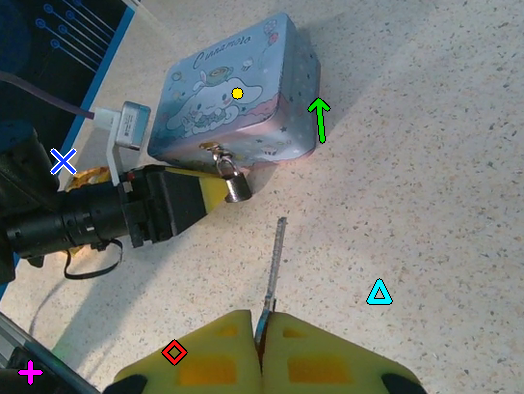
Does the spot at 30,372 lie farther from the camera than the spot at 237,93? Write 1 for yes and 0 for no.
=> 1
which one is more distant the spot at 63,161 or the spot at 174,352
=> The spot at 63,161
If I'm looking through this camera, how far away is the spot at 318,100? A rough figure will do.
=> 0.40 m
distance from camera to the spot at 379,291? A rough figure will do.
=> 0.29 m
